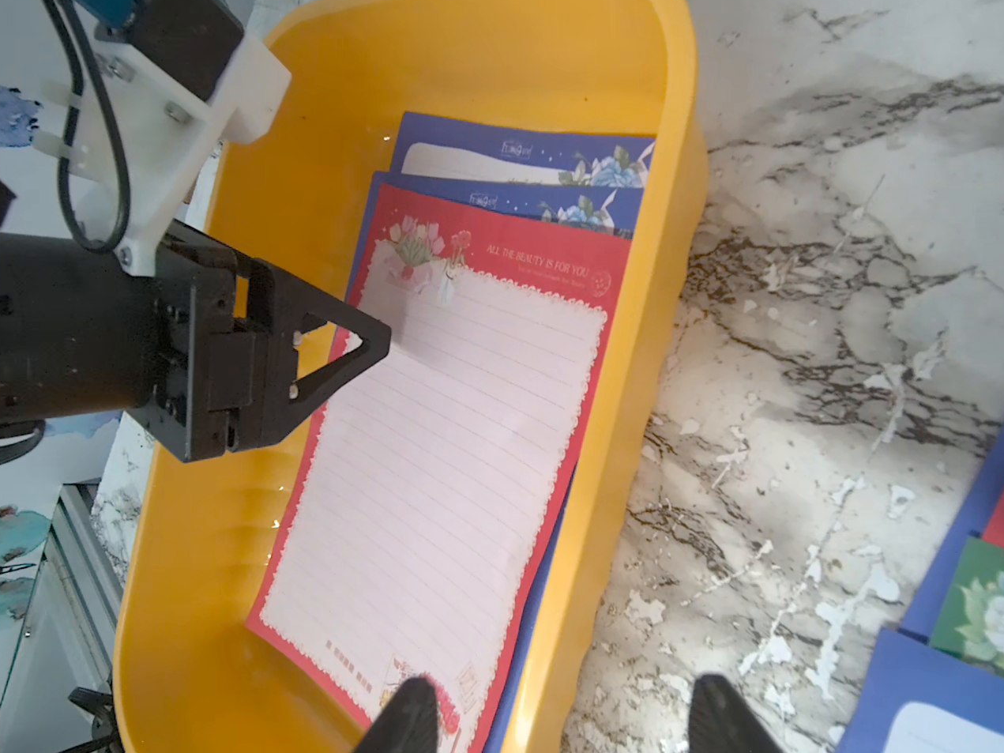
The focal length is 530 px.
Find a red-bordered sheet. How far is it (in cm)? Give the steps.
Location: (446, 442)
Opposite edges: (357, 718), (512, 216)
Apparent size = √((512 - 357)² + (718 - 216)²) = 525 px
Real size ≈ 24.5 cm
Depth = focal length · real size / apparent size = 530 · 24.5 / 525 = 24.7 cm
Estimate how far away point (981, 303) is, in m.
0.162
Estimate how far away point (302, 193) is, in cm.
28.8
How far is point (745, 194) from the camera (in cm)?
20.3
